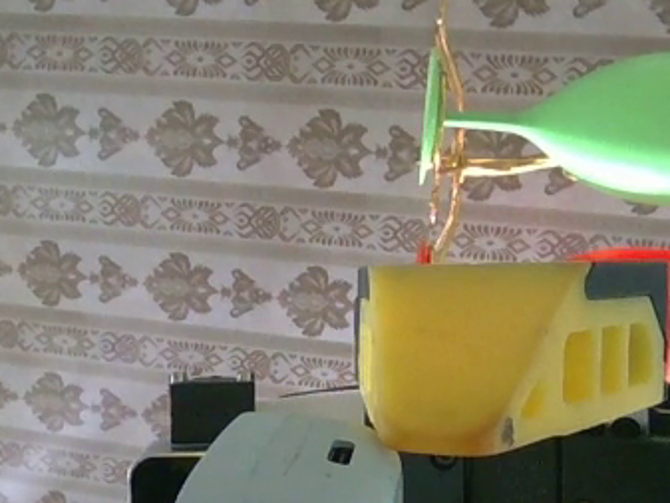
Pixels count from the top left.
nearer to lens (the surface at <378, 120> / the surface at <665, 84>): surface at <665, 84>
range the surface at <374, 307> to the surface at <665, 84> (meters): 0.364
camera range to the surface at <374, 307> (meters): 0.109
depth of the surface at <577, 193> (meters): 0.689
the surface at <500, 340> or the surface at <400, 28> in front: surface at <500, 340>
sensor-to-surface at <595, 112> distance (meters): 0.429
